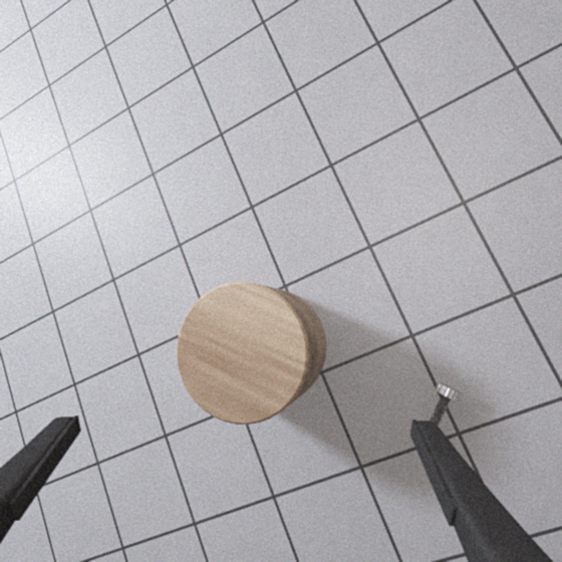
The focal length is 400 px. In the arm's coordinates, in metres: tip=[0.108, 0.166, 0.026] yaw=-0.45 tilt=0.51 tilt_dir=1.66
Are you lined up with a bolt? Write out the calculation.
Bolt: at (444, 400)
Spot straight below the gripper: (270, 407)
Gap right in the picture ≈ 0.060 m
Gap up in the picture ≈ 0.000 m
Picture right, in the arm's axes = (cos(yaw), sin(yaw)) = (cos(-0.45), sin(-0.45)) = (0.900, -0.435)
Picture up, in the arm's axes = (-sin(yaw), cos(yaw)) = (0.435, 0.900)
Move = gap right * picture right + gap up * picture up = 0.060 * (0.900, -0.435) + 0.000 * (0.435, 0.900) = (0.054, -0.026) m
New position = tip + move = (0.108, 0.166) + (0.054, -0.026) = (0.162, 0.140) m
Distance to move = sqrt(0.054^2 + (-0.026)^2) = 0.060 m
Lined up (within 0.02 m)? 0.060 >= 0.02, so no
